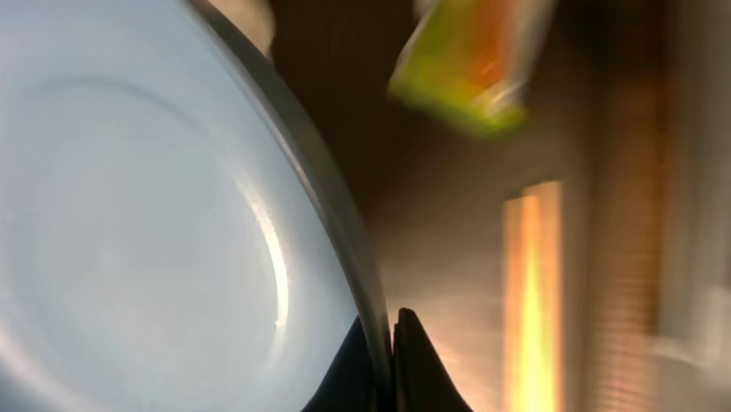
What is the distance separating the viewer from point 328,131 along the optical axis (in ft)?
0.701

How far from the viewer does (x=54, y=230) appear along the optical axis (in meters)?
0.139

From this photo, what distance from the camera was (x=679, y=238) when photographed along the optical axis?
175mm

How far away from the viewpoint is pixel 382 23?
20.1 cm

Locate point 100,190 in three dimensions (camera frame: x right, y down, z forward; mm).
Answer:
(-81, -5, 133)

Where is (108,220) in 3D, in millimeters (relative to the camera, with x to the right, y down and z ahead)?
(-80, 5, 136)

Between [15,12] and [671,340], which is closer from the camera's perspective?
[15,12]

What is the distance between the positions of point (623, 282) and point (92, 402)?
0.689 feet

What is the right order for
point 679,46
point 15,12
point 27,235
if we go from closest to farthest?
point 15,12 < point 27,235 < point 679,46

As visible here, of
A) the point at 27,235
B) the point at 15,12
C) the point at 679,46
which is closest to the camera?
the point at 15,12

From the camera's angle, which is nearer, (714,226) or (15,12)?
(15,12)

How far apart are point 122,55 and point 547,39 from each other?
162 mm

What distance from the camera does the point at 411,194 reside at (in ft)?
0.675

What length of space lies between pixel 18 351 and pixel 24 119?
82mm

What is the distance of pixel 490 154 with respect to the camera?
194mm

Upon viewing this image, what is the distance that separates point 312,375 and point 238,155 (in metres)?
0.068

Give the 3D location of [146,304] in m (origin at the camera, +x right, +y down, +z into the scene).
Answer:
(-0.070, 0.032, 0.141)

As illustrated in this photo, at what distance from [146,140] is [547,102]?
0.157 metres

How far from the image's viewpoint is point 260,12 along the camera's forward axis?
218 mm

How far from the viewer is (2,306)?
0.149 m

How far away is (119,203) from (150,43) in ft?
0.163

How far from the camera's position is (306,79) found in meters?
0.214

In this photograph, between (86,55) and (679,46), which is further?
(679,46)
